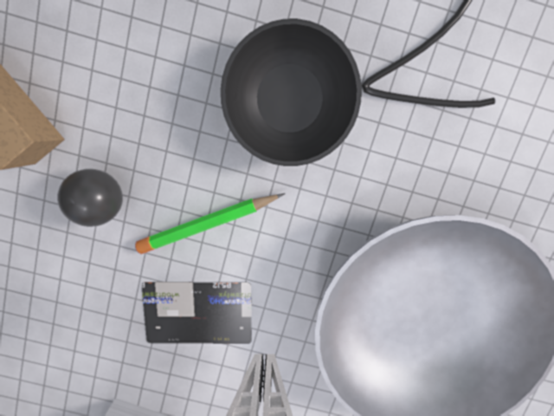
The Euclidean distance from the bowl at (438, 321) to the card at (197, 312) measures 0.19 metres.
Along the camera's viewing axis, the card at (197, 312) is 0.29 metres out.
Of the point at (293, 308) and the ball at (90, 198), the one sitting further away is the point at (293, 308).
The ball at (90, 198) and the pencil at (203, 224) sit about 0.07 metres from each other.
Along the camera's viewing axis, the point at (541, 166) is 0.26 metres out.
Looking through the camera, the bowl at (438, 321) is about 0.28 metres away.
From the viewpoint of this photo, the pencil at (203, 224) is 0.26 metres away.
